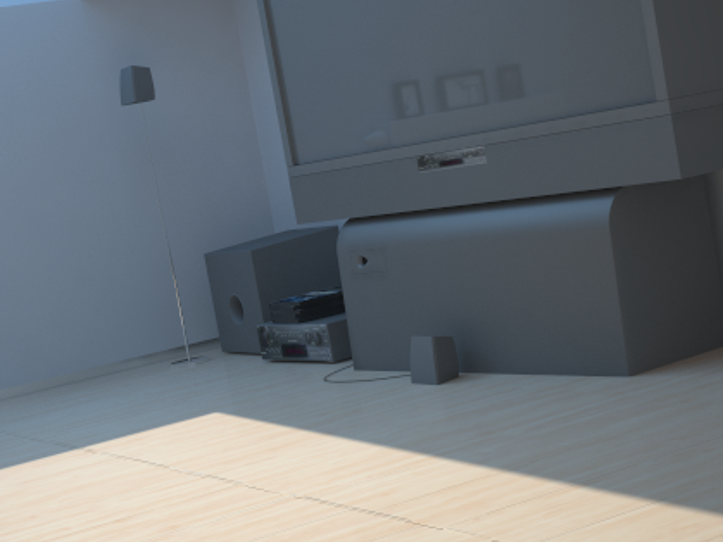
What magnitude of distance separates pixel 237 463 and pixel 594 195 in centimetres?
119

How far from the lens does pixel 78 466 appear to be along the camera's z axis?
4.12 m

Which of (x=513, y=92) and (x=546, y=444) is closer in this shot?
(x=546, y=444)

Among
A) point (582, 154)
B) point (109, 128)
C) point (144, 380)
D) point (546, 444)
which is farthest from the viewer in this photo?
point (109, 128)

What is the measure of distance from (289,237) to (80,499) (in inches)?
93.3

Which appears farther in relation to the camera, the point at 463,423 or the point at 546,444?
the point at 463,423

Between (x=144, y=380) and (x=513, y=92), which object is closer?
(x=513, y=92)

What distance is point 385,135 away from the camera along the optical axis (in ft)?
15.6

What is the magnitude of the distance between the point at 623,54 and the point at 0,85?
2845 mm

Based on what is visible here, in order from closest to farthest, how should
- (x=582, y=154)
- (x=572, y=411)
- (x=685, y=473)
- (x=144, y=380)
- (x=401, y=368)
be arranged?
1. (x=685, y=473)
2. (x=572, y=411)
3. (x=582, y=154)
4. (x=401, y=368)
5. (x=144, y=380)

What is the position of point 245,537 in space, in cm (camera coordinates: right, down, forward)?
(-23, 53, 301)

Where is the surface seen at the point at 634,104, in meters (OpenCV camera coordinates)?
(0.69, -0.42, 3.95)

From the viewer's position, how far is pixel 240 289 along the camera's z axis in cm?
585

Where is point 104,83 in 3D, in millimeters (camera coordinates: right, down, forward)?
(-1036, -755, 6117)

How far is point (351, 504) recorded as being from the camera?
3.14m

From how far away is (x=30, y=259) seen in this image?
593cm

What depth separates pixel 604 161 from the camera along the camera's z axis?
4040 millimetres

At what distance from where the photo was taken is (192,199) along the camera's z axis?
6313 mm

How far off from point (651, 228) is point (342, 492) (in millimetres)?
1315

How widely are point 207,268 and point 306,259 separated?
449 millimetres

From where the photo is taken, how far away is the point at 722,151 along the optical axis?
395 cm

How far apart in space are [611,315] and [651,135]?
1.61ft

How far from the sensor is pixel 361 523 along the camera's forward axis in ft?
9.75
